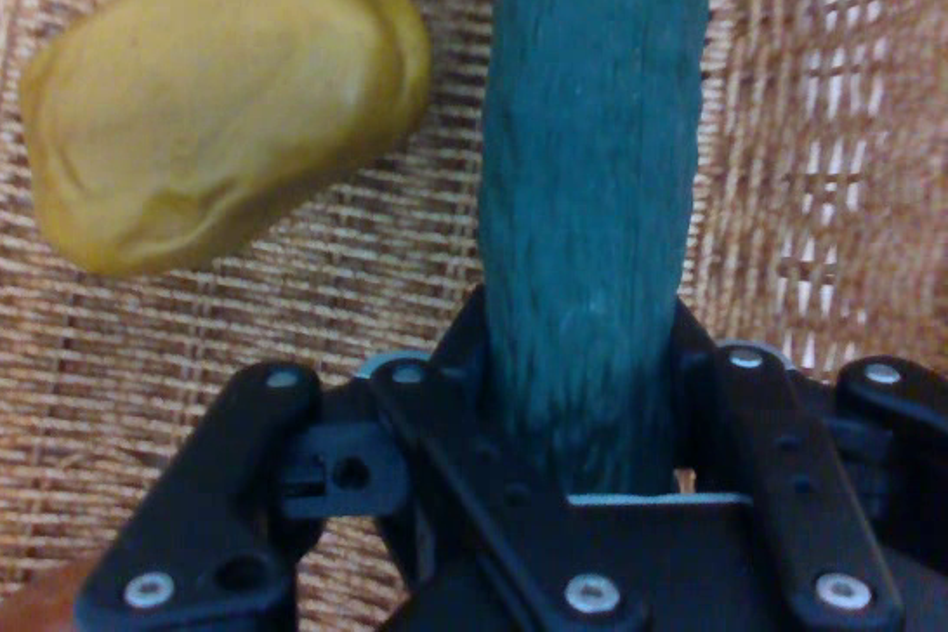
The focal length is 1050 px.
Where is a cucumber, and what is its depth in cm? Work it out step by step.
Pixel: (603, 7)
Edge pixels: (485, 131), (696, 149)
Size in the image = √((696 − 485)² + (149 − 131)²) = 212 px
Physical size ≈ 3.3 cm
Depth = focal length × physical size / size in the image = 1050 × 3.3 / 212 = 16.3 cm
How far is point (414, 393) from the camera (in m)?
0.140
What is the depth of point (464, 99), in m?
0.244
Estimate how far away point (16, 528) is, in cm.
24.1
